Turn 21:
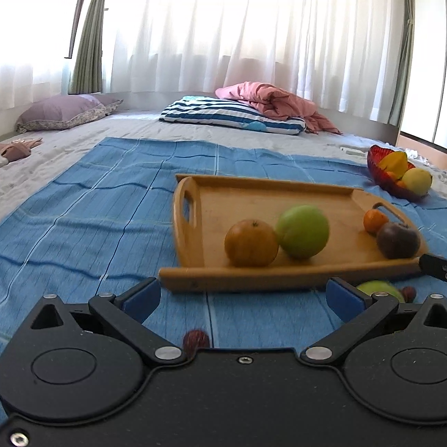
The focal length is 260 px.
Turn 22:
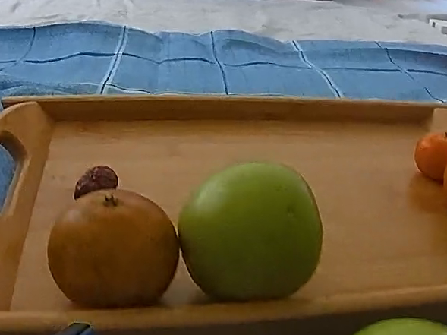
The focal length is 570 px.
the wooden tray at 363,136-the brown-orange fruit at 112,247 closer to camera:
The brown-orange fruit.
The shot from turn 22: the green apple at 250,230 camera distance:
8.4 inches.
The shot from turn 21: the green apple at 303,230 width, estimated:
2.3 inches.
